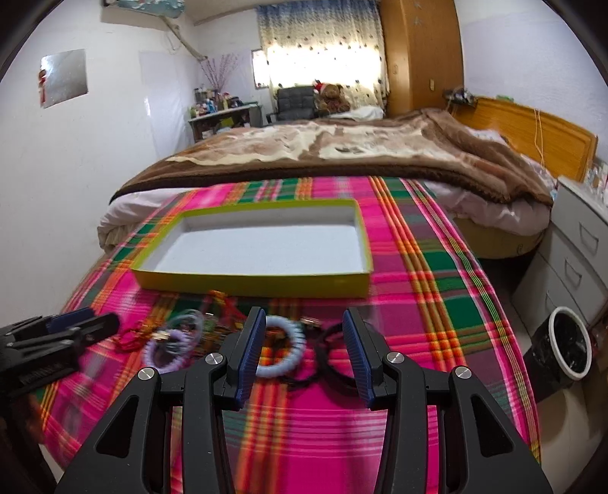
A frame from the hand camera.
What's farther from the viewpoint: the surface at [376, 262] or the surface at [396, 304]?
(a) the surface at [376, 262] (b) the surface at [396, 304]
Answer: a
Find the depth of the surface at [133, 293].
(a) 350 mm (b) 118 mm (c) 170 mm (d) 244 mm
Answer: d
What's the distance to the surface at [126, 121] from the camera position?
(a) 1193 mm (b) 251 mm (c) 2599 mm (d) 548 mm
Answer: a
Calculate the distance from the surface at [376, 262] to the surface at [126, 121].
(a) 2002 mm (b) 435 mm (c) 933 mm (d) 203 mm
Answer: a
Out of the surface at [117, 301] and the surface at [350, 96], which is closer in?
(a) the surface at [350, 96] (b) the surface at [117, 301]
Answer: b
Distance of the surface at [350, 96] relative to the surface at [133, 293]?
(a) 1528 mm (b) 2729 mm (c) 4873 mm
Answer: b
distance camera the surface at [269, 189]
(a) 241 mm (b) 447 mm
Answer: b
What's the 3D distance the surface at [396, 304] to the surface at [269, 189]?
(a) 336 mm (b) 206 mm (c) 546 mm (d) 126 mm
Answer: a
